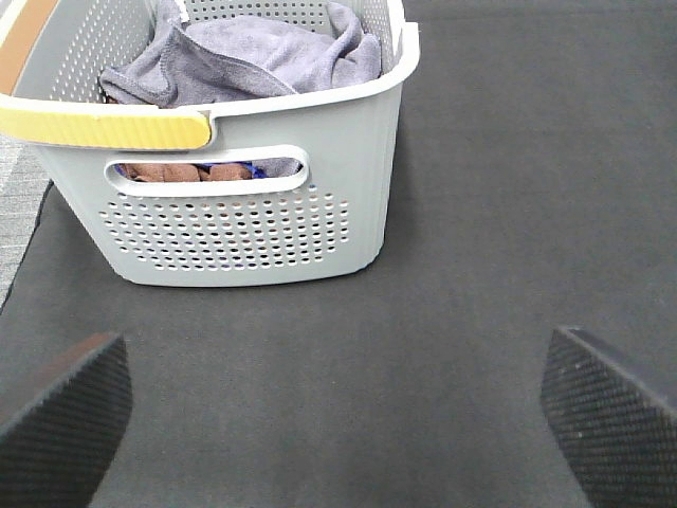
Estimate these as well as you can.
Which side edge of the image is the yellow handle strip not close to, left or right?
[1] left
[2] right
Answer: 2
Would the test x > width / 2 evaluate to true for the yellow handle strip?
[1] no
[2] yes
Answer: 1
